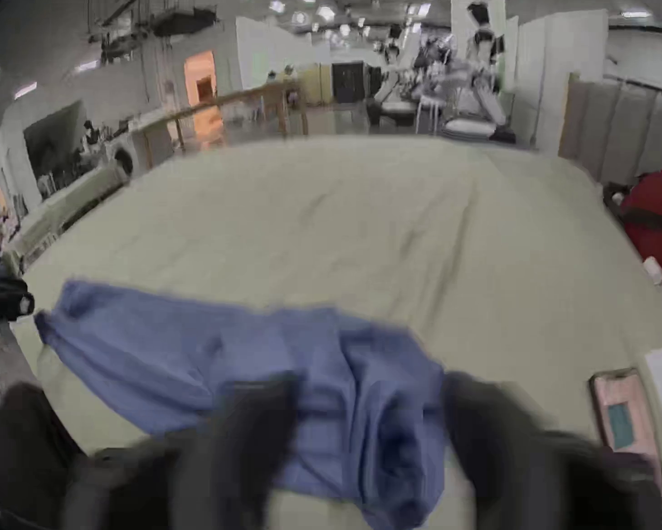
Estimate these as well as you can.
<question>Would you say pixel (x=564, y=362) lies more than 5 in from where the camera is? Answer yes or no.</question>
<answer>yes</answer>
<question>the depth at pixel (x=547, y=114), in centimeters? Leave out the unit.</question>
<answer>182.0</answer>
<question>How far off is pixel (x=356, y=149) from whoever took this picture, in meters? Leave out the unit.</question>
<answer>0.785</answer>
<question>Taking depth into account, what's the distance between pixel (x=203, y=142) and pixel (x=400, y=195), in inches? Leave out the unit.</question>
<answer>244.4</answer>
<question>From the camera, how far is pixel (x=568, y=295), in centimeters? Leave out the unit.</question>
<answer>22.7</answer>
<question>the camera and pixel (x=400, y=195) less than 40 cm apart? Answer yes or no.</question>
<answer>no</answer>
